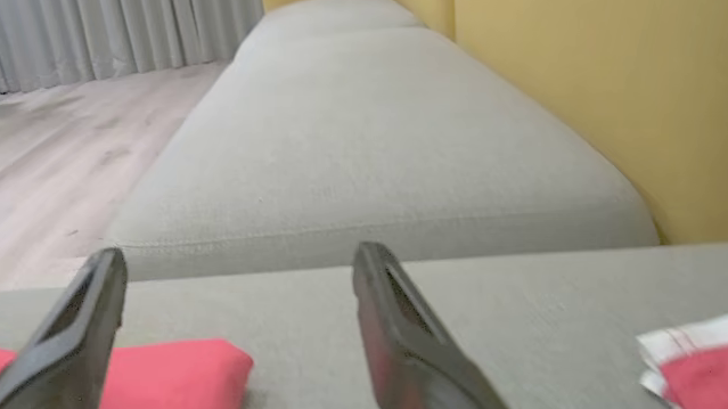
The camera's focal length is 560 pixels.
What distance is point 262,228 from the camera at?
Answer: The camera is 54.7 cm from point 262,228.
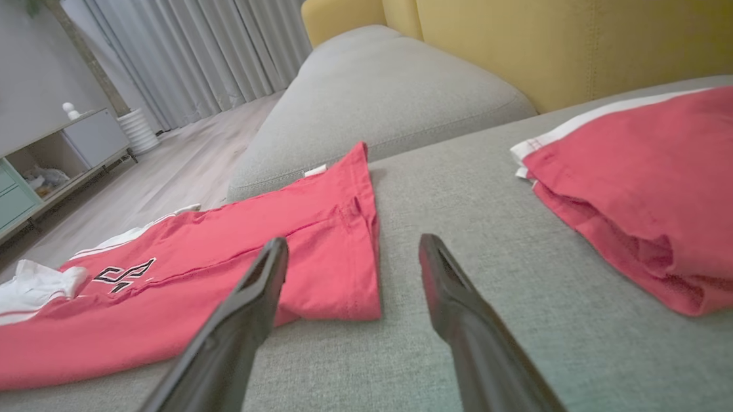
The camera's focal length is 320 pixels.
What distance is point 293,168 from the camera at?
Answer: The camera is 54.1 cm from point 293,168.
